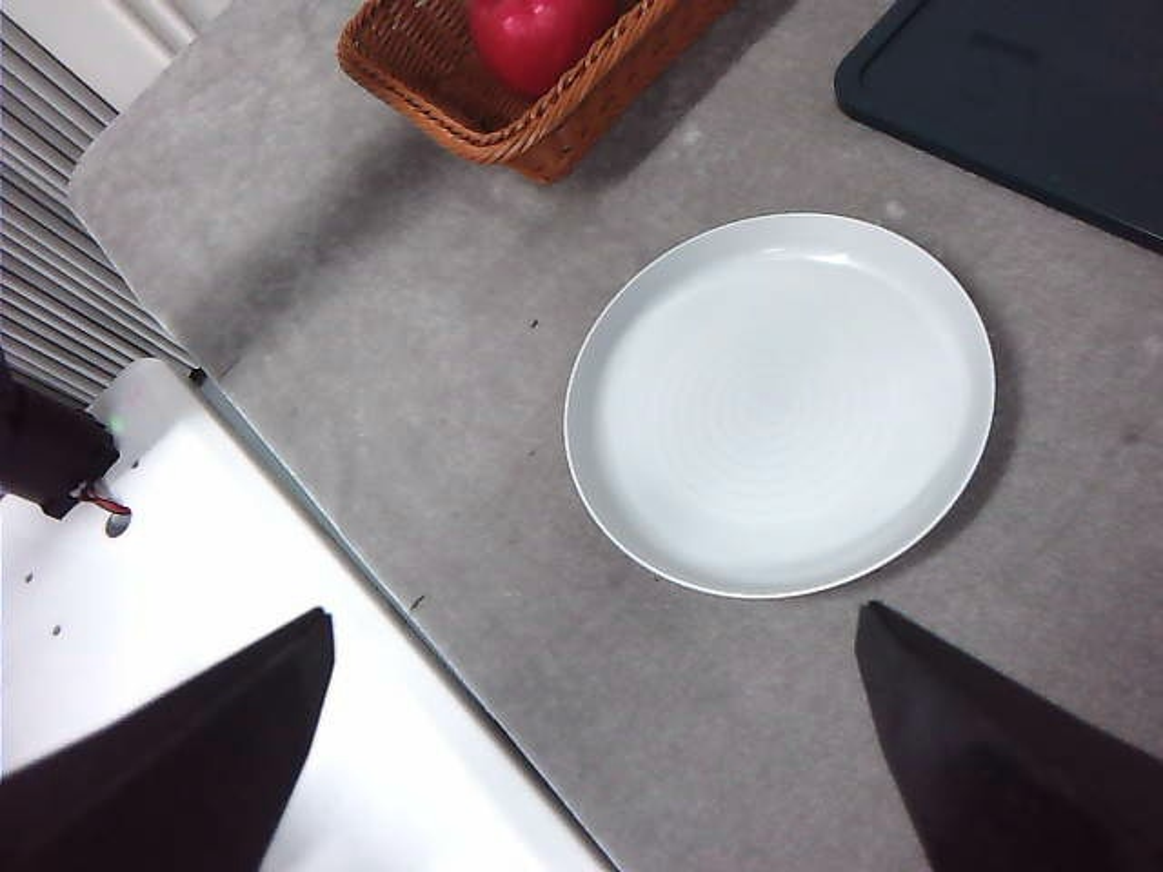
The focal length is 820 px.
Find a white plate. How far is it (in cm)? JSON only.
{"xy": [782, 402], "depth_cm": 37.0}
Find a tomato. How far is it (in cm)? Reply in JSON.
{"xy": [538, 33], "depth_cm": 44.9}
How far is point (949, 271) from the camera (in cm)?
36.9
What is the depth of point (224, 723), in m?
0.092
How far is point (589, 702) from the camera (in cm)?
35.2
